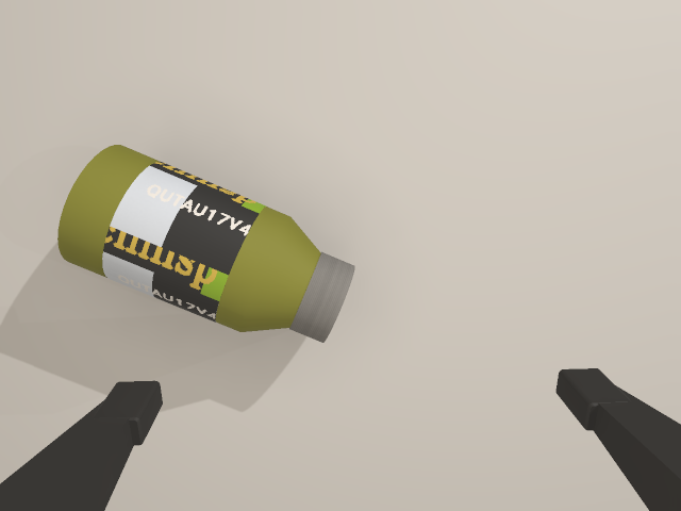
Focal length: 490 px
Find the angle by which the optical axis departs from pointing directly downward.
7 deg
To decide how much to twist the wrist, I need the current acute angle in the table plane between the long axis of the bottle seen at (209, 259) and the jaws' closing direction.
24 deg
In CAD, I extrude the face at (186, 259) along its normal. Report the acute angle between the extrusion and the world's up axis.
3 deg
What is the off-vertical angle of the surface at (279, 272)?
58 deg
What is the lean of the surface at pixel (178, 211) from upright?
59 deg
